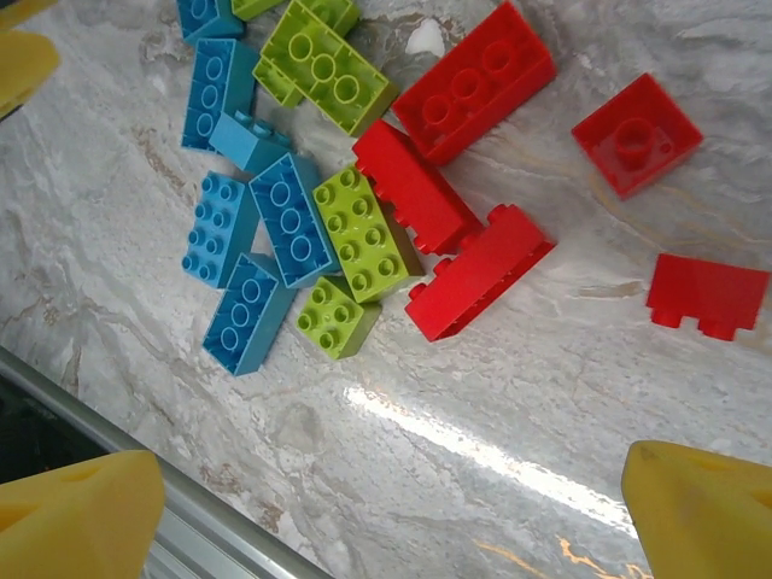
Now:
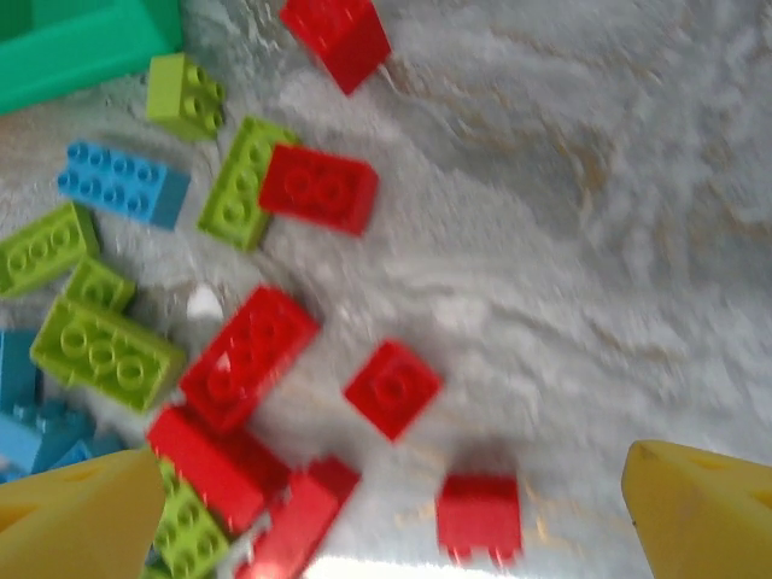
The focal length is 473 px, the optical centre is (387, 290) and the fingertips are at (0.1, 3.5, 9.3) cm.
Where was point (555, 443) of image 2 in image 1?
out of view
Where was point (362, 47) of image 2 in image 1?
out of view
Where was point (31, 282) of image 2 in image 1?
[259, 3]
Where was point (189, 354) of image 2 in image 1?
[402, 87]
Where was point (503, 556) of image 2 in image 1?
[722, 333]
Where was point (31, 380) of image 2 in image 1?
[248, 100]
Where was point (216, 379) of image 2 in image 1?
[432, 105]
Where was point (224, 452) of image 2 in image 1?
[430, 176]
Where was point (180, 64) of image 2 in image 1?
out of view
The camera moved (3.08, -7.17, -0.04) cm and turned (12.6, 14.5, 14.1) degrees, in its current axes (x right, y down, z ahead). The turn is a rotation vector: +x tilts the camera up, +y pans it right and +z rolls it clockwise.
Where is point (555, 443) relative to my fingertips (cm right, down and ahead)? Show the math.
Same point in image 1: out of view, so can't triangulate
Depth ≈ 20.0 cm
Right of the camera = (x - centre x) · depth / focal length = (555 - 387) · 20.0 / 473 = 7.1 cm
Down from the camera = (y - centre y) · depth / focal length = (443 - 290) · 20.0 / 473 = 6.5 cm
Offset = (right, down, depth) - fingertips = (7.1, 6.5, 20.0) - (0.1, 3.5, 9.3) = (7.0, 3.0, 10.7) cm
Between the fingers? no
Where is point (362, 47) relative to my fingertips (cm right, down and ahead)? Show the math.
Same point in image 1: out of view, so can't triangulate
Depth ≈ 21.4 cm
Right of the camera = (x - centre x) · depth / focal length = (362 - 387) · 21.4 / 473 = -1.1 cm
Down from the camera = (y - centre y) · depth / focal length = (47 - 290) · 21.4 / 473 = -11.0 cm
Offset = (right, down, depth) - fingertips = (-1.1, -11.0, 21.4) - (0.1, 3.5, 9.3) = (-1.2, -14.5, 12.1) cm
Between the fingers? no
